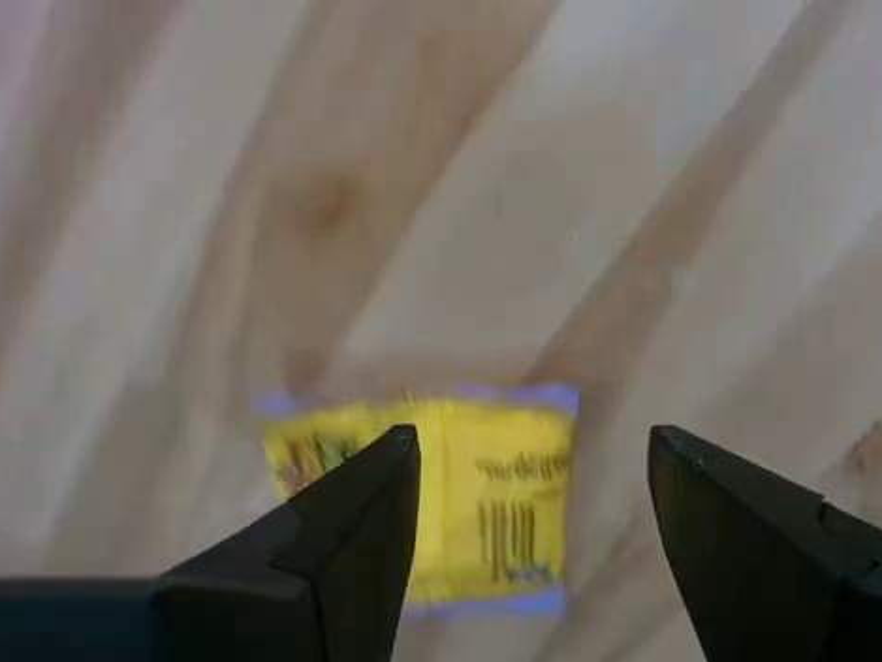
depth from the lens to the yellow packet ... 0.154 m
